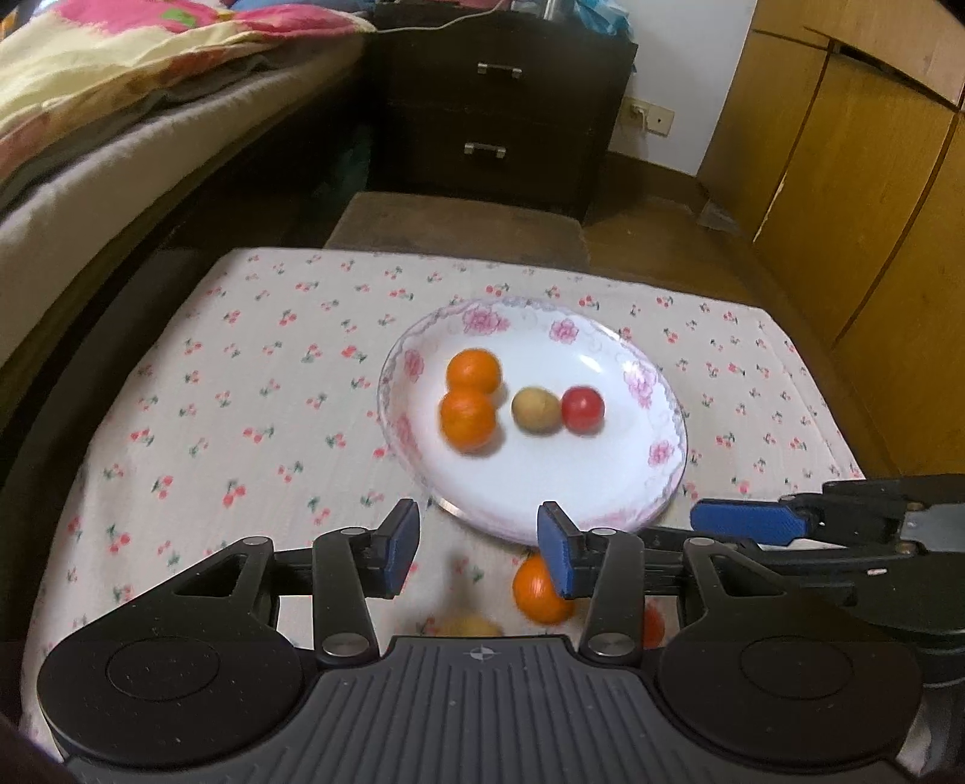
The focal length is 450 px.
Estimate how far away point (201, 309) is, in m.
0.31
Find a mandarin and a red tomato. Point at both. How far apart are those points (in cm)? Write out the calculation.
Mandarin: pixel (467, 415), depth ≈ 24.8 cm
Red tomato: pixel (581, 404), depth ≈ 26.8 cm
Gap in the image plane ≈ 6.8 cm
Depth gap = 26.8 - 24.8 = 2.0 cm
Total distance = √(gap in the image plane² + depth gap²) = √(6.8² + 2.0²) = 7.1 cm
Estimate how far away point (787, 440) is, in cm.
31.2
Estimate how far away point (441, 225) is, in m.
0.46
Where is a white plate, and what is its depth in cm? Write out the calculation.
Pixel: (618, 477)
Edge pixels: (390, 352), (672, 493)
Apparent size = √((672 - 390)² + (493 - 352)²) = 315 px
True size ≈ 18.0 cm
Depth = focal length · true size / apparent size = 450 · 18.0 / 315 = 25.7 cm
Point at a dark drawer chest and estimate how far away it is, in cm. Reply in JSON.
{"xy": [504, 104], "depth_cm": 81.6}
